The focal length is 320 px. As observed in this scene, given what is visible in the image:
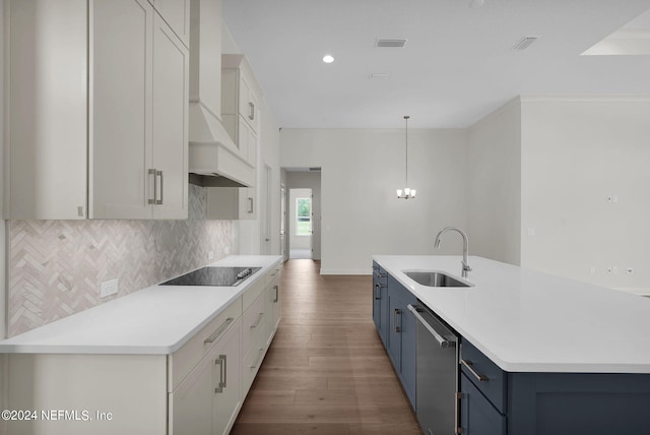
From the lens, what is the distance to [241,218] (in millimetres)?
3006

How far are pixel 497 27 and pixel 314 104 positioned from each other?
10.5 feet

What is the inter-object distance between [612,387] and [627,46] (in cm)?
508

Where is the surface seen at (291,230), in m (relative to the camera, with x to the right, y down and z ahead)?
(-1.28, 0.49, 12.36)

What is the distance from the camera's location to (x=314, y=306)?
4.70 m

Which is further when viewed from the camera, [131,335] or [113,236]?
[113,236]

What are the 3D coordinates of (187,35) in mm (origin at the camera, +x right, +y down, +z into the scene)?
(-780, -1033, 1805)

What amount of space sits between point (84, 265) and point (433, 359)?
1.76m

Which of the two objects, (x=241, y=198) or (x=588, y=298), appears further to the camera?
(x=241, y=198)

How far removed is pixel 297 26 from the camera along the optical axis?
11.2ft

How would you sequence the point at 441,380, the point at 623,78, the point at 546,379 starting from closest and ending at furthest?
1. the point at 546,379
2. the point at 441,380
3. the point at 623,78

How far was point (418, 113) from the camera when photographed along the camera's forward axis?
6.42m

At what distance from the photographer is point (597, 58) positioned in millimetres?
4145

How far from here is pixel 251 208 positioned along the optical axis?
327 centimetres

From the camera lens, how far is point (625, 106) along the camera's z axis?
5352 mm

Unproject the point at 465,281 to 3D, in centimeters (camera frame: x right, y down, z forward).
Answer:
(99, 44, 223)

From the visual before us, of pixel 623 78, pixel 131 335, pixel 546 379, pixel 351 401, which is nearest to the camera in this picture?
pixel 546 379

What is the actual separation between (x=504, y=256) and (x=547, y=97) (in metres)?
2.84

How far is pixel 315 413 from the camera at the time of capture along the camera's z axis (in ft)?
7.06

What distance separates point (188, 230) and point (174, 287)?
0.68 metres

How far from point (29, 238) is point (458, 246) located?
7707 mm

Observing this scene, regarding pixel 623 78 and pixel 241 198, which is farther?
pixel 623 78

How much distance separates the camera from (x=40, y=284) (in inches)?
50.0
